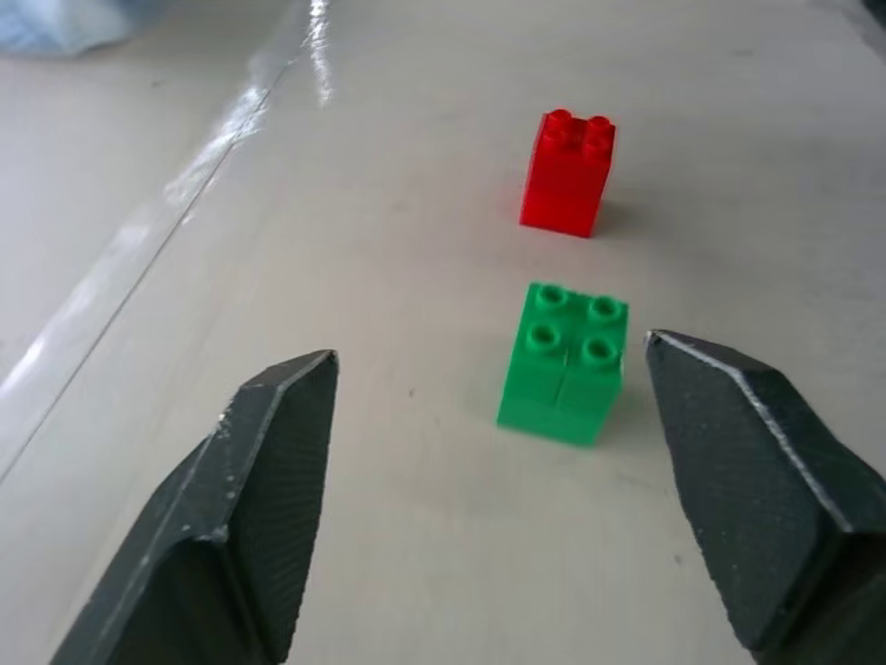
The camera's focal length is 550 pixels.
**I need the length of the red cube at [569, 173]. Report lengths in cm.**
4.7cm

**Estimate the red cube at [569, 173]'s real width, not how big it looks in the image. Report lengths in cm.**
3.0cm

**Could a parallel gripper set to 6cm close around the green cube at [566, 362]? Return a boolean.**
True

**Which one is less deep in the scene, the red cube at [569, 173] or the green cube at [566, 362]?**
The green cube

